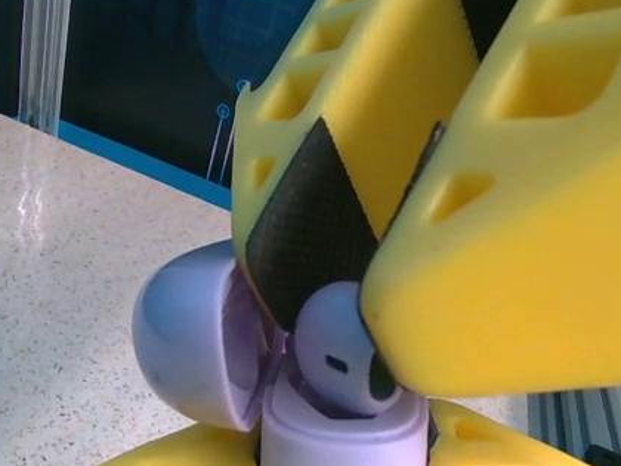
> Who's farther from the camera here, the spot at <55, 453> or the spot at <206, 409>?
The spot at <55, 453>.
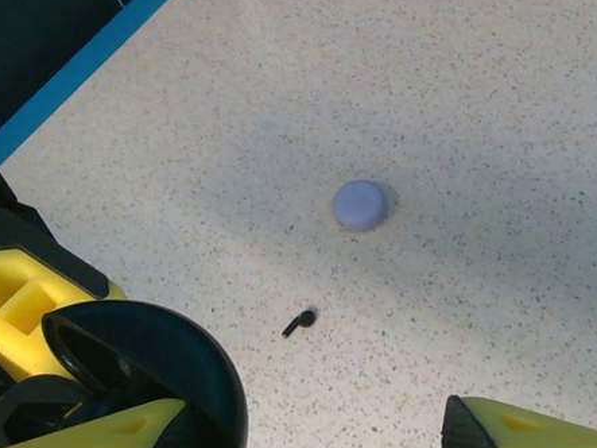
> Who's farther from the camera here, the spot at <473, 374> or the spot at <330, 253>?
The spot at <330, 253>.
